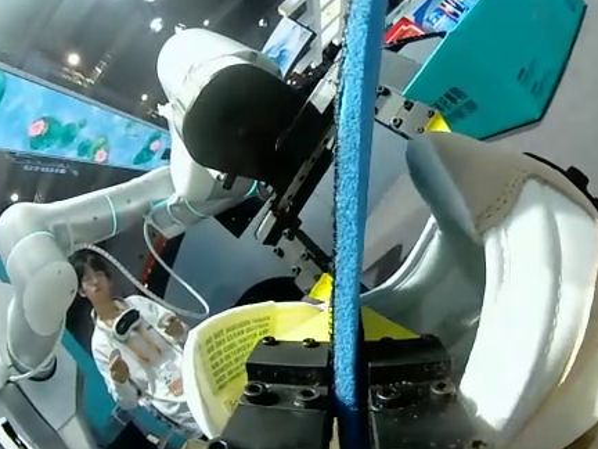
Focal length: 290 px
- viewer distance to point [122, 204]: 543 millimeters
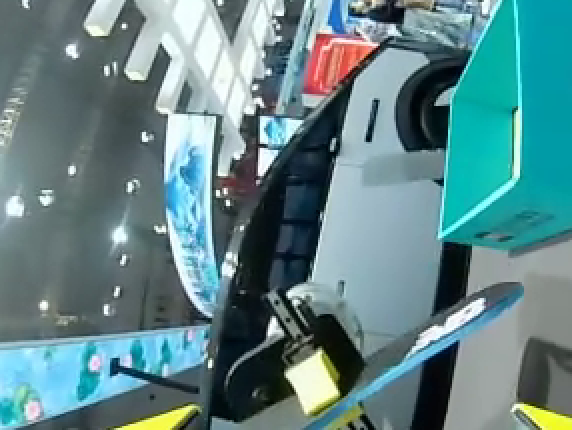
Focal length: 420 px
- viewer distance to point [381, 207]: 2699 millimeters
